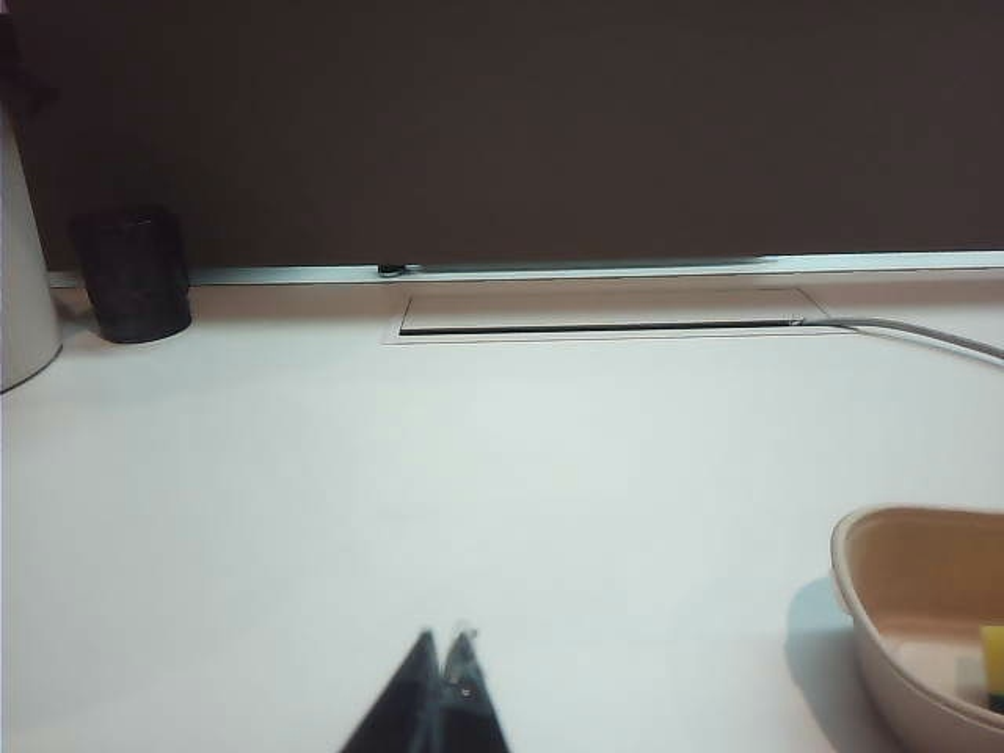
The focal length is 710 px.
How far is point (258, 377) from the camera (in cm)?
53.7
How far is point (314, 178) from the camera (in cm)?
66.8
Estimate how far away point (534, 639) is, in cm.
30.8
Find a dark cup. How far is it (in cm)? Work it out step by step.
Pixel: (134, 270)
Opposite edges: (121, 208), (143, 341)
Size in the image = sqrt((143 - 121)**2 + (341 - 208)**2) = 135 px
Actual size ~ 11.0 cm
Depth = focal length * actual size / size in the image = 710 * 11.0 / 135 = 57.9 cm
